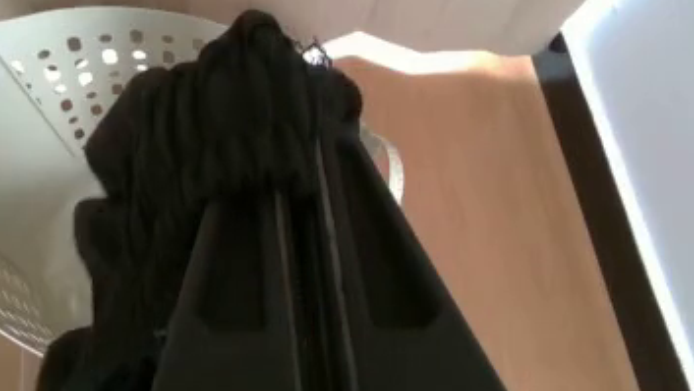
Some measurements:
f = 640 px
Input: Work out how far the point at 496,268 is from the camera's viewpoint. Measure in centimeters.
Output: 98.6 cm.
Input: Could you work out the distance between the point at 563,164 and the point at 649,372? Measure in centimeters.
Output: 33.1 cm.
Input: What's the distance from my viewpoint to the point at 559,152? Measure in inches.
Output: 43.0 in.
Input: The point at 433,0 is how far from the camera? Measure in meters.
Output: 0.933 m.
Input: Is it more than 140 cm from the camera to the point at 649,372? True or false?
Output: False.
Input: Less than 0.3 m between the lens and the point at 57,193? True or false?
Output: False.
